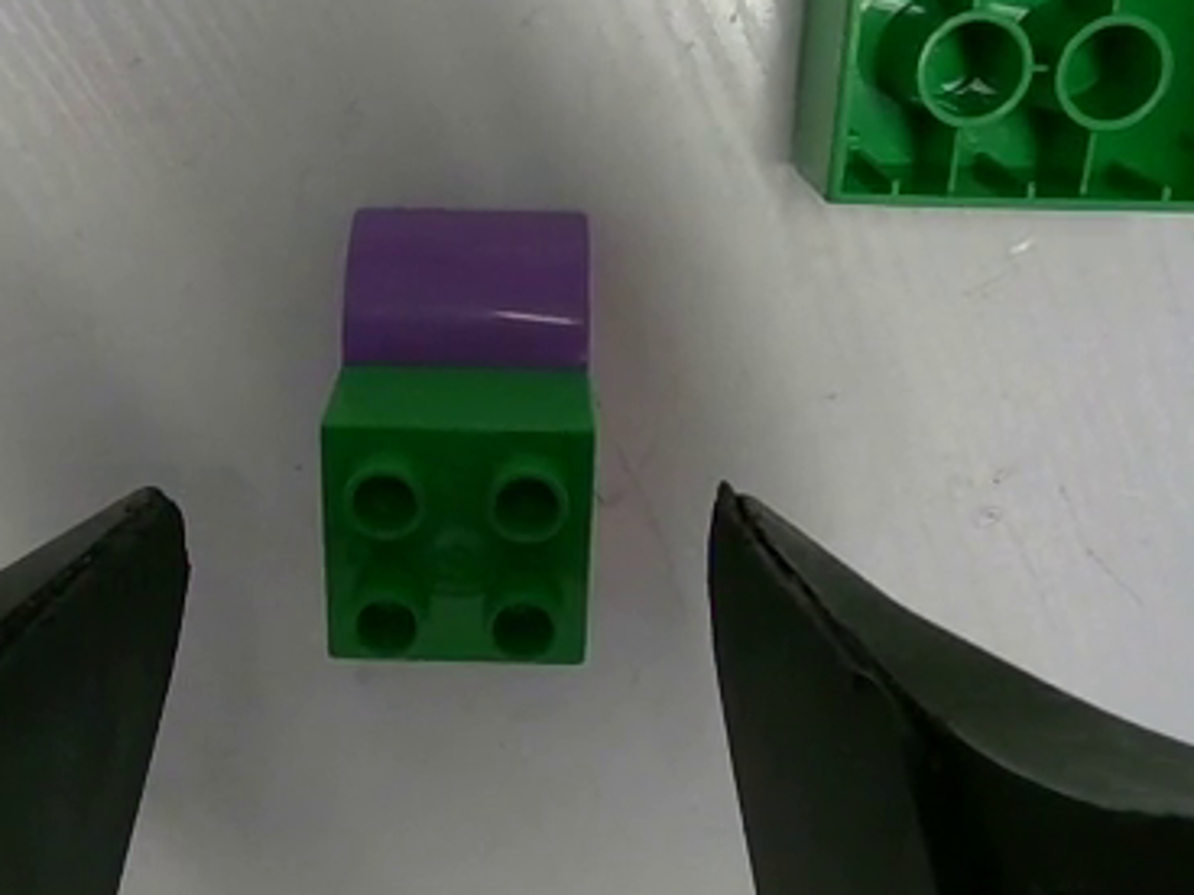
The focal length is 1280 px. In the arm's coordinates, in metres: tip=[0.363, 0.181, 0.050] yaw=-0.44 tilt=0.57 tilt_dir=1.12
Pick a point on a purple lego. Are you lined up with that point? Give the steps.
Purple lego: at (449, 286)
Spot straight below the gripper: (443, 520)
Gap right in the image ≈ 0.001 m
Gap up in the image ≈ 0.022 m
Image right, in the arm's axes = (cos(yaw), sin(yaw)) = (cos(-0.44), sin(-0.44)) = (0.905, -0.426)
Image up, in the arm's axes = (-sin(yaw), cos(yaw)) = (0.426, 0.905)
Move = gap right × image right + gap up × image up = 0.001 × (0.905, -0.426) + 0.022 × (0.426, 0.905) = (0.010, 0.019) m
Goal = tip + move = (0.363, 0.181) + (0.010, 0.019) = (0.373, 0.200) m
Length of the move = √(0.010² + 0.019²) = 0.021 m
Lined up (within 0.02 m)? 0.021 ≥ 0.02, so no
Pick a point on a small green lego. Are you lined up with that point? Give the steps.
Small green lego: at (455, 471)
Spot straight below the gripper: (443, 520)
Gap right in the image ≈ 0.001 m
Gap up in the image ≈ 0.006 m
Image right, in the arm's axes = (cos(yaw), sin(yaw)) = (cos(-0.44), sin(-0.44)) = (0.905, -0.426)
Image up, in the arm's axes = (-sin(yaw), cos(yaw)) = (0.426, 0.905)
Move = gap right × image right + gap up × image up = 0.001 × (0.905, -0.426) + 0.006 × (0.426, 0.905) = (0.003, 0.005) m
Goal = tip + move = (0.363, 0.181) + (0.003, 0.005) = (0.366, 0.186) m
Length of the move = √(0.003² + 0.005²) = 0.006 m
Lined up (within 0.02 m)? 0.006 < 0.02, so yes
